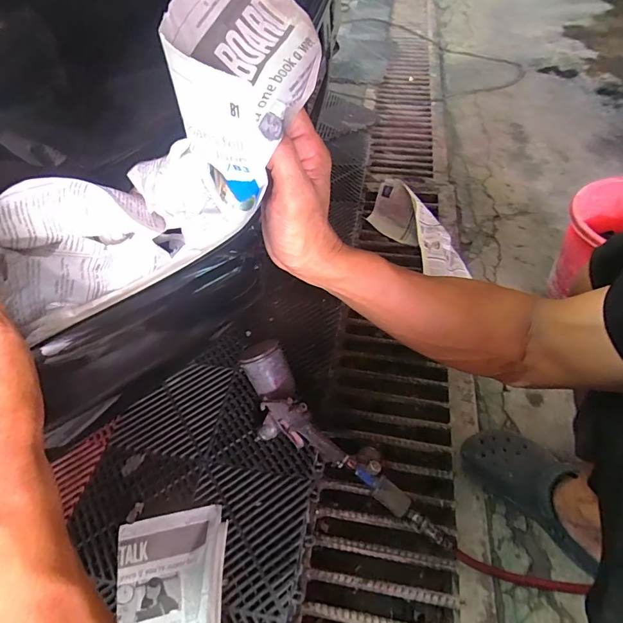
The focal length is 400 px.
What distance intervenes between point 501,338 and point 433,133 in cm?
130.6

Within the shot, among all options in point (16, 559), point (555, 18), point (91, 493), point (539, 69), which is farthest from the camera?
point (555, 18)

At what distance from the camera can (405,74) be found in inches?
70.32

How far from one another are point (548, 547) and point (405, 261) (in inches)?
26.81

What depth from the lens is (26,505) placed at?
19.1 centimetres

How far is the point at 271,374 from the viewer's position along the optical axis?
2.325 ft

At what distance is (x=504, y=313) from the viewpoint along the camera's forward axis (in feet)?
1.217

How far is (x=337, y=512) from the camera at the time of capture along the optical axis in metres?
0.685

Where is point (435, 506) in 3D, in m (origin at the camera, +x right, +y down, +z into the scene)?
(0.211, 0.332, 0.684)

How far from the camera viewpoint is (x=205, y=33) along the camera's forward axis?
22.6 cm

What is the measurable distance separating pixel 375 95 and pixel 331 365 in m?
1.324

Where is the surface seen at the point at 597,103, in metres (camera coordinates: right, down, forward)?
(1.069, -0.776, 1.497)

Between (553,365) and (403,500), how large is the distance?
1.262 ft

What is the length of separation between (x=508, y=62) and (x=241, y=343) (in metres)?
1.761

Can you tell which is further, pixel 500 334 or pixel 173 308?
pixel 173 308

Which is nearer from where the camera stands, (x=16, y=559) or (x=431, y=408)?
(x=16, y=559)

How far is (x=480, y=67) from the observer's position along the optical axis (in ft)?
5.700

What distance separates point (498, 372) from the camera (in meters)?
0.384

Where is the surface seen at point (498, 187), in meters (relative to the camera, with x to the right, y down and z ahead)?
(0.565, -0.373, 1.210)

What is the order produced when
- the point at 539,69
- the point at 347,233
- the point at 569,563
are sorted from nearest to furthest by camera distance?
the point at 569,563, the point at 347,233, the point at 539,69

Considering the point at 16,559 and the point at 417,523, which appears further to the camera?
the point at 417,523

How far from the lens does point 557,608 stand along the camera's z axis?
575 millimetres

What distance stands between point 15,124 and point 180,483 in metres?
0.598
